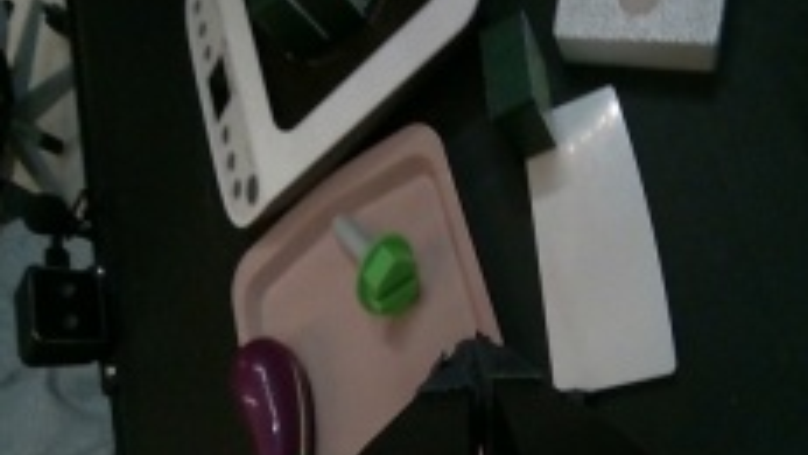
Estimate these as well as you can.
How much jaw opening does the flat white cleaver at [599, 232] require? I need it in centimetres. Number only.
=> 5.2
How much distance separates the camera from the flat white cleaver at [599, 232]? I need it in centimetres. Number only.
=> 25.5
